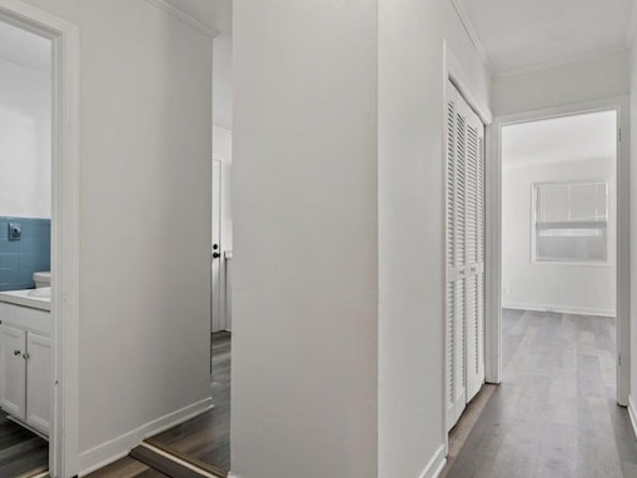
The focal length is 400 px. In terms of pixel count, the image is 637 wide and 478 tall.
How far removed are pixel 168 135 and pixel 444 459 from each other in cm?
242

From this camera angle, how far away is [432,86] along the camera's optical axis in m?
1.98

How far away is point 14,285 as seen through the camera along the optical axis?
3279 millimetres

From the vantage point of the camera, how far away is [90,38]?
2.15m

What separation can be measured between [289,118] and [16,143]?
2813 mm

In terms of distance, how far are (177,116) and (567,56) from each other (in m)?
2.81

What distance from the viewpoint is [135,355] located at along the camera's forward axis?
7.64 feet

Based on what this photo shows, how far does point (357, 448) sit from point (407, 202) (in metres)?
0.97

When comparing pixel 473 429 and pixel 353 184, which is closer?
pixel 353 184

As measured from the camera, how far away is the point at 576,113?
2915 mm

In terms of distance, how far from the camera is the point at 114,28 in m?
2.25

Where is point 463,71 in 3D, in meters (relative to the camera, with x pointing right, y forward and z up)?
(0.91, 2.47, 1.04)

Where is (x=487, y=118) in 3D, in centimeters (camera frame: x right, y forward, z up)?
(133, 311, 95)

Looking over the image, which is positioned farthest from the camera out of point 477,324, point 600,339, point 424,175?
point 600,339

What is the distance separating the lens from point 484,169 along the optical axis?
3.21m

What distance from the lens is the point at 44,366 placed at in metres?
2.26

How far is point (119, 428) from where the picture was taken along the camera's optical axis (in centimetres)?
222

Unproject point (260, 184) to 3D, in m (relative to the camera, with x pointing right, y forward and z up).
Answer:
(-0.24, 1.73, 0.23)

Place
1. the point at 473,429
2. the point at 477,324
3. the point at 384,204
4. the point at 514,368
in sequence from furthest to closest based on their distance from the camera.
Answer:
the point at 514,368
the point at 477,324
the point at 473,429
the point at 384,204

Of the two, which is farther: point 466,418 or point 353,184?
point 466,418

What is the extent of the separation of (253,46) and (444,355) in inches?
69.3

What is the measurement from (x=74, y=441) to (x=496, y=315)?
289cm

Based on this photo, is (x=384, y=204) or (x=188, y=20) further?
(x=188, y=20)
